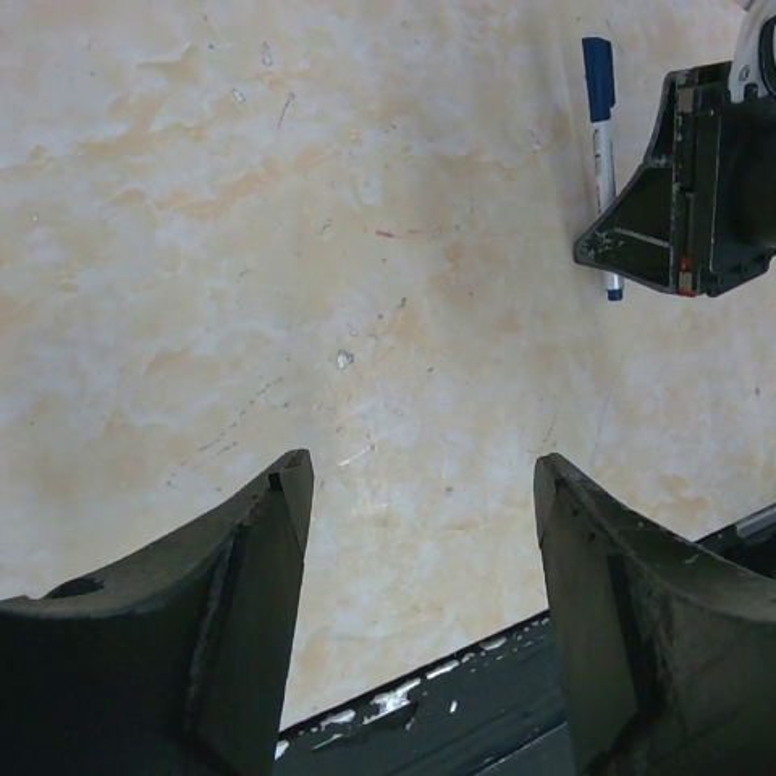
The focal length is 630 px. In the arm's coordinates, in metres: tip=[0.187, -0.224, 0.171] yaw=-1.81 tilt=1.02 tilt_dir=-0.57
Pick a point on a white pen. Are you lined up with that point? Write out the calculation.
White pen: pixel (598, 57)
Where the gripper would land if lowered vertically: (270, 452)
Gap right in the picture ~ 0.167 m
Gap up in the picture ~ 0.214 m
Picture right, in the arm's axes = (cos(yaw), sin(yaw)) = (cos(-1.81), sin(-1.81)) = (-0.237, -0.972)
Picture up, in the arm's axes = (-sin(yaw), cos(yaw)) = (0.972, -0.237)
Move = gap right * picture right + gap up * picture up = 0.167 * (-0.237, -0.972) + 0.214 * (0.972, -0.237) = (0.168, -0.213) m
New position = tip + move = (0.187, -0.224) + (0.168, -0.213) = (0.355, -0.437) m
Length of the move = sqrt(0.168**2 + (-0.213)**2) = 0.271 m
Lined up (within 0.02 m)? 0.271 >= 0.02, so no
